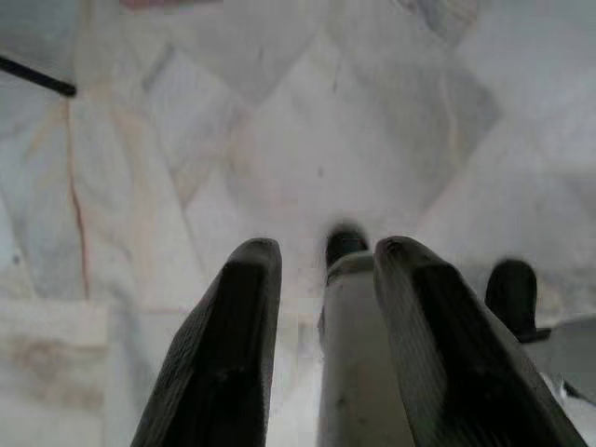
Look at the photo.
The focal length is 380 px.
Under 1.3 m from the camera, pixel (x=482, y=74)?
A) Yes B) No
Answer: A)
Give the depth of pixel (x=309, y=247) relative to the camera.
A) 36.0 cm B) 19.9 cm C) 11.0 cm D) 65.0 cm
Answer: D)
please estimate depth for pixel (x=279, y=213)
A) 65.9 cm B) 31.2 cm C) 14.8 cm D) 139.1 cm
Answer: A)
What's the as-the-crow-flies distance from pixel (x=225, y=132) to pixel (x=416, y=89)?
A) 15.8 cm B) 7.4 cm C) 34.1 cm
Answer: C)
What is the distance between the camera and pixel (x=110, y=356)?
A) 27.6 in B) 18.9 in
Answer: A)
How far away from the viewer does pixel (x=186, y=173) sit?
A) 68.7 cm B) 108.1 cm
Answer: A)
